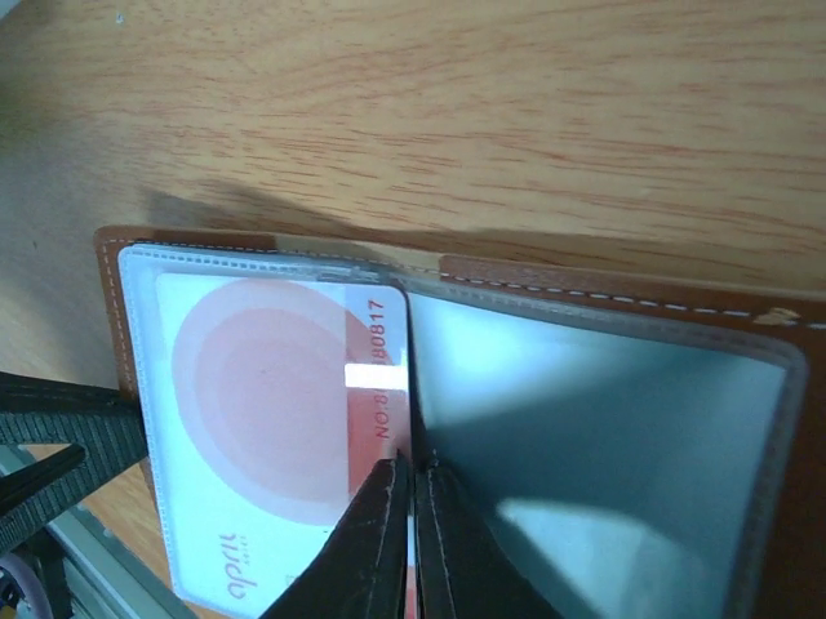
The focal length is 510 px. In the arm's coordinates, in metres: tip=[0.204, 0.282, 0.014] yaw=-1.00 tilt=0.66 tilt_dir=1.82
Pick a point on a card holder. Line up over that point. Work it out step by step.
Card holder: pixel (629, 422)
Where the gripper would land: (412, 485)
Offset right in the picture ≈ 0.036 m
Offset up in the picture ≈ 0.023 m
Picture right, in the arm's axes = (cos(yaw), sin(yaw)) = (cos(-1.00), sin(-1.00)) = (0.540, -0.841)
Picture up, in the arm's axes = (-sin(yaw), cos(yaw)) = (0.841, 0.540)
Move = offset right × picture right + offset up × picture up = 0.036 × (0.540, -0.841) + 0.023 × (0.841, 0.540) = (0.039, -0.018) m
New position = tip + move = (0.204, 0.282) + (0.039, -0.018) = (0.243, 0.264) m
Length of the move = √(0.039² + (-0.018)²) = 0.043 m
Lined up before the move (within 0.02 m)? 0.043 ≥ 0.02, so no
